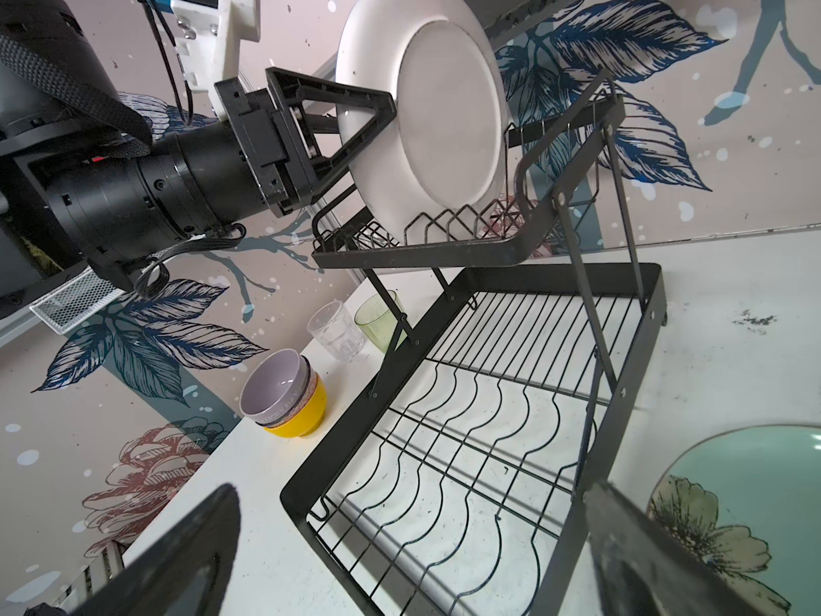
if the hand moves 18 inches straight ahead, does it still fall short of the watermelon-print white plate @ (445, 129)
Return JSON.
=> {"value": false}
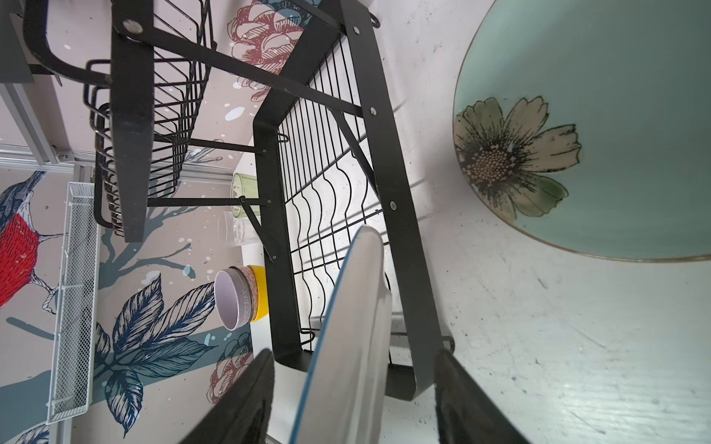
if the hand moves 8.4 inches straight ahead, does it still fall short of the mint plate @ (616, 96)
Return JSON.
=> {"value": false}
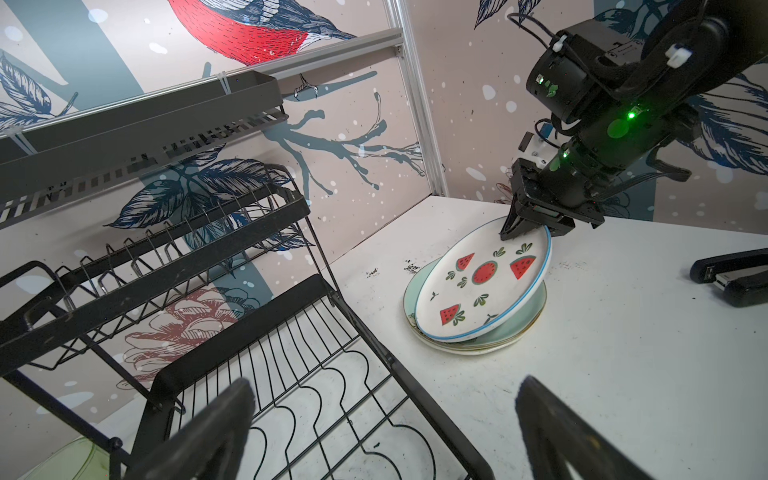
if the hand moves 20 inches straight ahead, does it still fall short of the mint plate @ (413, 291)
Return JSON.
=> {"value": false}
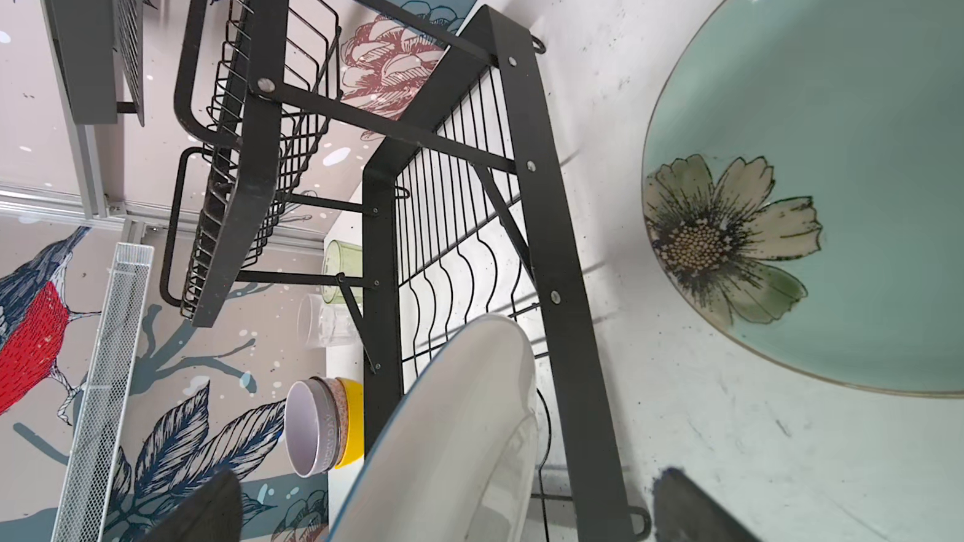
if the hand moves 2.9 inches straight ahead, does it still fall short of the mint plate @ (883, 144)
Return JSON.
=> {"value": true}
